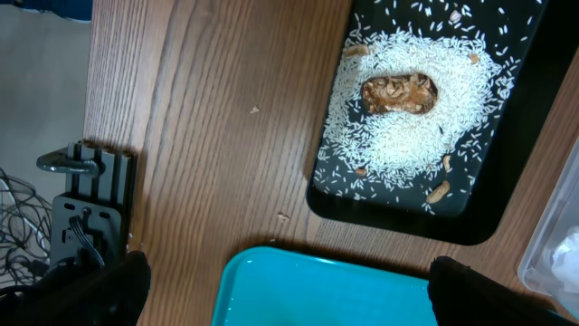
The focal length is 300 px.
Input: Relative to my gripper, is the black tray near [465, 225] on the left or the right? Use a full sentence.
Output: Measured against the claw, the black tray near [465, 225] lies right.
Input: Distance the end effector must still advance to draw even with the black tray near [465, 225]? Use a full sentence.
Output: Along the gripper's pointing direction, the black tray near [465, 225] lies ahead of the fingertips by 17.6 centimeters.
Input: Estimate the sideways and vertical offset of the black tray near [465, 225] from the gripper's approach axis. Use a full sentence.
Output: The in-plane displacement from the gripper axis to the black tray near [465, 225] amounts to 18.4 centimeters to the right and 12.1 centimeters down.
